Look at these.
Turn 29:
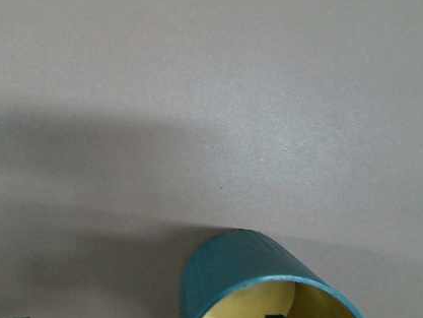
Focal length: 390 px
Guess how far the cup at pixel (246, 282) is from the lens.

16.3 centimetres

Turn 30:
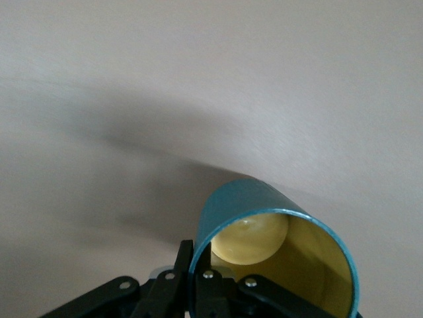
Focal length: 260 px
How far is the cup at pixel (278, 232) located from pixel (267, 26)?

16.8 centimetres

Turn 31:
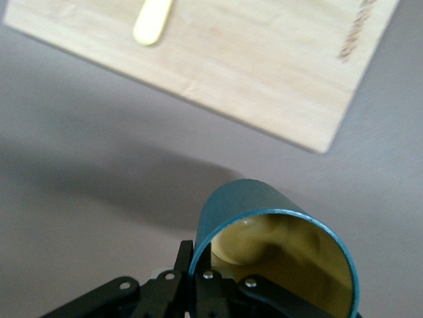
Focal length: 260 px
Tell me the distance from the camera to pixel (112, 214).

26.8 centimetres

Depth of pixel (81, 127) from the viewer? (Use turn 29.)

23.6 centimetres

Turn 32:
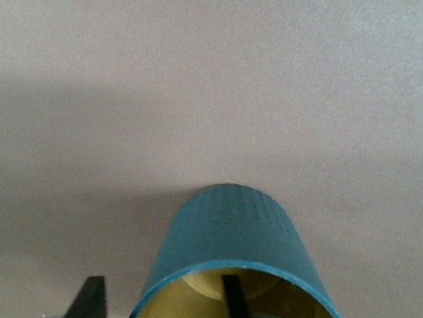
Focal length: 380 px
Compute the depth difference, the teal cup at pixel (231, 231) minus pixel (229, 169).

-5.6 centimetres

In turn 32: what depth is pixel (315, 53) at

19.2 centimetres

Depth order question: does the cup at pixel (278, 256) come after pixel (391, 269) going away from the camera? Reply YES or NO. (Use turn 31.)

NO

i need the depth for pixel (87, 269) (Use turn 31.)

27.7 centimetres

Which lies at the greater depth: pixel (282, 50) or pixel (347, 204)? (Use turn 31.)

pixel (347, 204)

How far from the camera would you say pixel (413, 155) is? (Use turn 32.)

20.2 centimetres

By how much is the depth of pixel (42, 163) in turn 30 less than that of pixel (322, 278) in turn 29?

3.4 centimetres

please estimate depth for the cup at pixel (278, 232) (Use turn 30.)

20.5 centimetres

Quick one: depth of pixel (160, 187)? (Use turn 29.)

24.2 centimetres

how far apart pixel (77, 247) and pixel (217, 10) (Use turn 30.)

23.9 centimetres

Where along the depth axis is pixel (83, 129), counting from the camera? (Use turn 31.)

25.5 centimetres

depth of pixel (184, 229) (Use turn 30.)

22.9 centimetres

